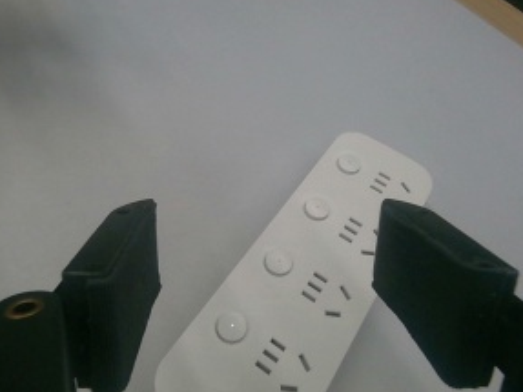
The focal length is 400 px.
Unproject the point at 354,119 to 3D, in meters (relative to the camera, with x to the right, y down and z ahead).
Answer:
(0.075, -0.063, 0.334)

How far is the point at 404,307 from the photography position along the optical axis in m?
0.094

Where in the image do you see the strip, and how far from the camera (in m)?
(297,285), 0.206 m

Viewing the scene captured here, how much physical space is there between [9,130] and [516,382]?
309mm

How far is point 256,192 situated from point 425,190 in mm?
107

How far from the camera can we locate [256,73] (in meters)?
0.348

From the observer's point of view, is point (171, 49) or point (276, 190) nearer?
point (276, 190)

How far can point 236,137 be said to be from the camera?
301 millimetres

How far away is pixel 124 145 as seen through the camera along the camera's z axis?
27.9 centimetres

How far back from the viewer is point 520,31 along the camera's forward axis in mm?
464

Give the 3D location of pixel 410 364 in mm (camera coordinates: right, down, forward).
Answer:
(82, 93, 226)

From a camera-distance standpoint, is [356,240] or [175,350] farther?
[356,240]

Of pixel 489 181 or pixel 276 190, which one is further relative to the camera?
pixel 489 181

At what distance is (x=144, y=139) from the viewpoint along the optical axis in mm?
285

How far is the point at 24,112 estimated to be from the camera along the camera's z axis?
0.281 meters

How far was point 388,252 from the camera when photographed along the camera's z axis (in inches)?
3.88

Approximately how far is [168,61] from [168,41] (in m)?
0.029

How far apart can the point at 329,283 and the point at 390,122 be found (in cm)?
18.1
